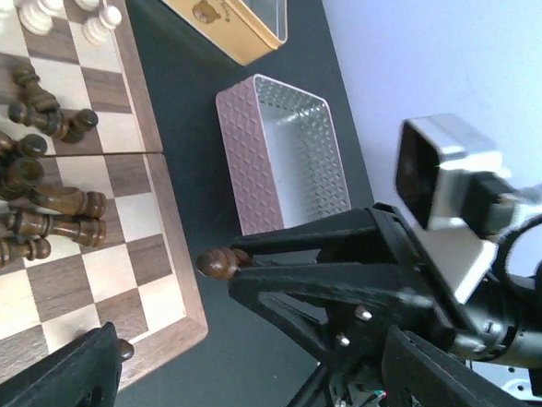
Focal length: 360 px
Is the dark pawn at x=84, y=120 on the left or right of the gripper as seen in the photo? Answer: Left, that's it.
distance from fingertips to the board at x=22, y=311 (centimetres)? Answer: The gap is 14.5 cm.
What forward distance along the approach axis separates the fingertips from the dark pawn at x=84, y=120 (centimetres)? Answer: Around 12.9 cm forward.
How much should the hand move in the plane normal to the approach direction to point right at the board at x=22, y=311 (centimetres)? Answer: Shift 11.7 cm left and 4.7 cm down.
